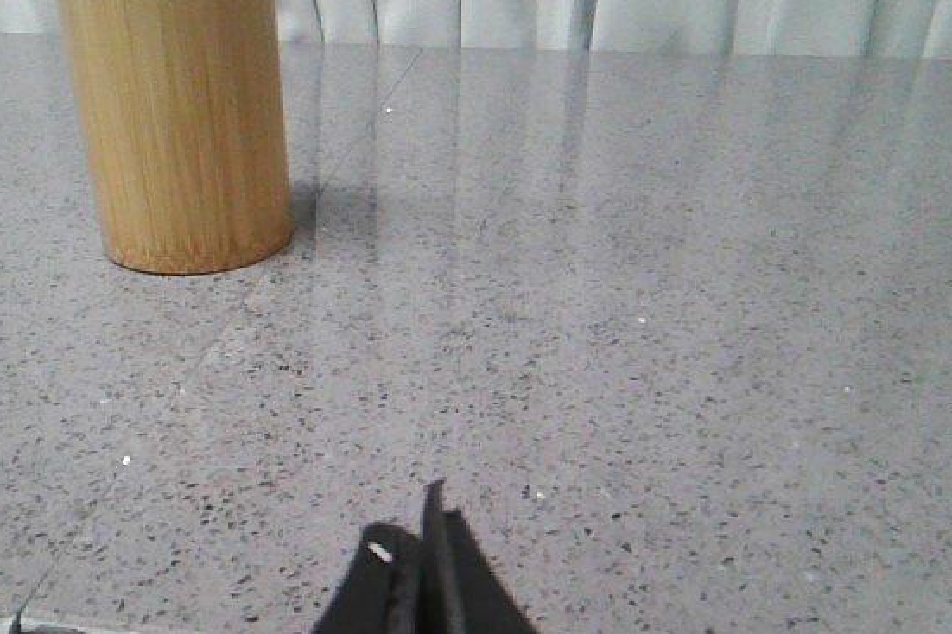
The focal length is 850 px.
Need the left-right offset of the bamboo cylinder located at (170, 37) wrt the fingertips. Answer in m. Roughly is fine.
Best guess: 0.08m to the left.

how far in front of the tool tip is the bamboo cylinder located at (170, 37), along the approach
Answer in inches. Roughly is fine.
About 9in.

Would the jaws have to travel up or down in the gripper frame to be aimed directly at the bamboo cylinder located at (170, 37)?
Go up.

